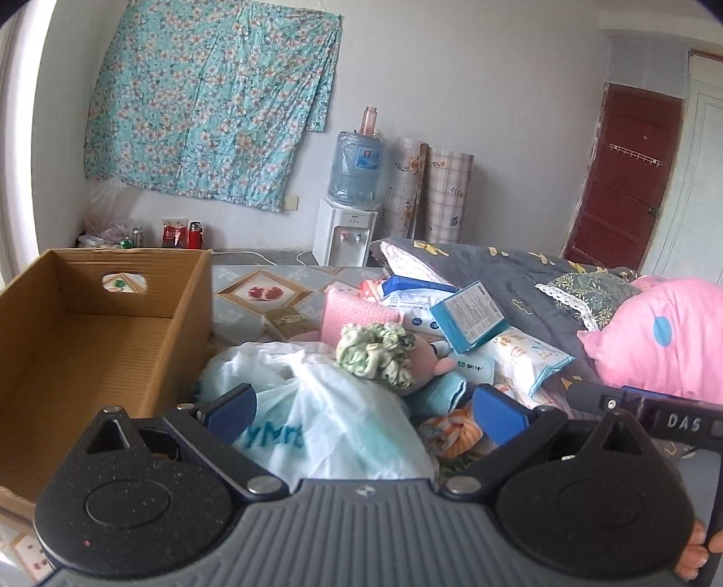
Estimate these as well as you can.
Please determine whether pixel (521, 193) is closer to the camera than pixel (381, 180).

No

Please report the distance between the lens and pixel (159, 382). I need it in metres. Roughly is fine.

0.2 metres

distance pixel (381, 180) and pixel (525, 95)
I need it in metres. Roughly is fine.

1.2 metres

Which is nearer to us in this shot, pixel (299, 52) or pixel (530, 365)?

Pixel (530, 365)

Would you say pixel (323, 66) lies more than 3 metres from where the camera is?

No

